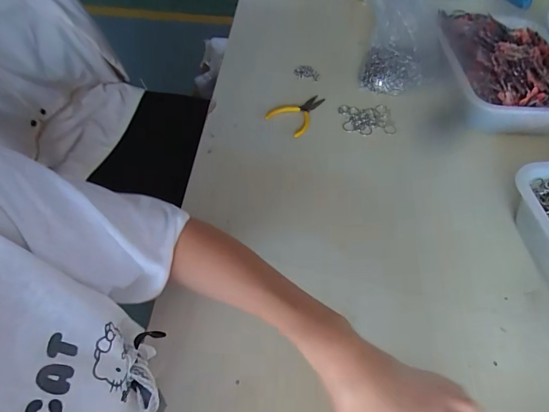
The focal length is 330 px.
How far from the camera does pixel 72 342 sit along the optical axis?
24.2cm

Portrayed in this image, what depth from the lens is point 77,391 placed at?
23.4 centimetres

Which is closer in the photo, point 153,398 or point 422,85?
point 153,398

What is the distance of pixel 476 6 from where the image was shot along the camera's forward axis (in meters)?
0.875

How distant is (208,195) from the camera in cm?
59.0

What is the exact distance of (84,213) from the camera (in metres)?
0.265

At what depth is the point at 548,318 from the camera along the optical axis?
0.379 meters

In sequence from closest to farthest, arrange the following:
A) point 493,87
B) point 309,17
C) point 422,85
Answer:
point 493,87, point 422,85, point 309,17

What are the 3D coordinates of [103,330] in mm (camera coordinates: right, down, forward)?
(-127, 93, 263)

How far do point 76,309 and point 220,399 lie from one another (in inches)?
7.26

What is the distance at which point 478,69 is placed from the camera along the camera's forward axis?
552 mm

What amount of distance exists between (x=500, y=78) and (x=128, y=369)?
65.6 centimetres

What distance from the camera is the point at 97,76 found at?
108.7 centimetres

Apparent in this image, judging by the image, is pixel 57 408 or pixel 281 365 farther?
pixel 281 365

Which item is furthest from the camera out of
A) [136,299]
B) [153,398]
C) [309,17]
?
[309,17]

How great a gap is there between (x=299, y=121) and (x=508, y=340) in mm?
441

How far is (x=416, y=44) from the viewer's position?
0.648 m

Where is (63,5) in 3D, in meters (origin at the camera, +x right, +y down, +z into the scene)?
(-0.560, -0.538, 0.945)

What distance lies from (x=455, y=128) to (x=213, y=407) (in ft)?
1.854

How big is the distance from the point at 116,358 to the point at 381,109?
0.555m

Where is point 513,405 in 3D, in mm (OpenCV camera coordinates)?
(262, 218, 341)

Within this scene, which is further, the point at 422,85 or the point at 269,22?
the point at 269,22

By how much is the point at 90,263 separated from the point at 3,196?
0.239 ft
